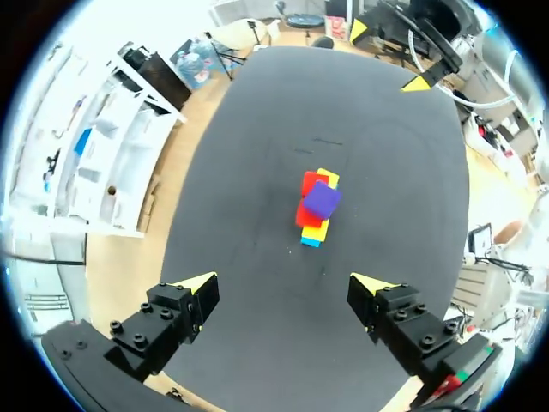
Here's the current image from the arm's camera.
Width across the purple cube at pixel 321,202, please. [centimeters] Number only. 3.2
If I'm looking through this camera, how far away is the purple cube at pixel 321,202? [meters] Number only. 0.189
